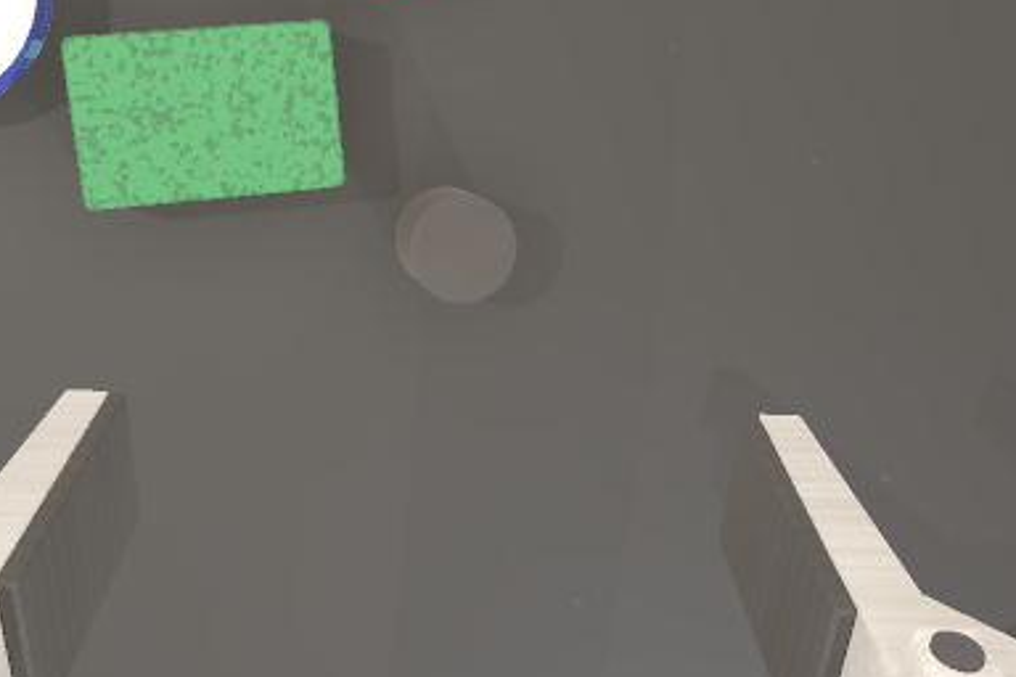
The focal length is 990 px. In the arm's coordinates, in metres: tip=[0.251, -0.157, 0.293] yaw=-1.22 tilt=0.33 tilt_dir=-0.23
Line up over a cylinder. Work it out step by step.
Cylinder: at (456, 244)
Spot straight below the gripper: (318, 233)
Error right in the image ≈ 0.047 m
Error up in the image ≈ 0.002 m
Image right, in the arm's axes = (cos(yaw), sin(yaw)) = (cos(-1.22), sin(-1.22)) = (0.344, -0.939)
Image up, in the arm's axes = (-sin(yaw), cos(yaw)) = (0.939, 0.344)
Move = error right × image right + error up × image up = 0.047 × (0.344, -0.939) + 0.002 × (0.939, 0.344) = (0.018, -0.043) m
Goal = tip + move = (0.251, -0.157) + (0.018, -0.043) = (0.269, -0.200) m
Distance to move = √(0.018² + (-0.043)²) = 0.047 m
Lined up before the move (within 0.02 m)? 0.047 ≥ 0.02, so no
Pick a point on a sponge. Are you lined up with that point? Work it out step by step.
Sponge: at (205, 112)
Spot straight below the gripper: (318, 233)
Error right in the image ≈ -0.041 m
Error up in the image ≈ 0.046 m
Image right, in the arm's axes = (cos(yaw), sin(yaw)) = (cos(-1.22), sin(-1.22)) = (0.344, -0.939)
Image up, in the arm's axes = (-sin(yaw), cos(yaw)) = (0.939, 0.344)
Move = error right × image right + error up × image up = -0.041 × (0.344, -0.939) + 0.046 × (0.939, 0.344) = (0.029, 0.054) m
Goal = tip + move = (0.251, -0.157) + (0.029, 0.054) = (0.280, -0.103) m
Distance to move = √(0.029² + 0.054²) = 0.061 m
Lined up (within 0.02 m)? 0.061 ≥ 0.02, so no
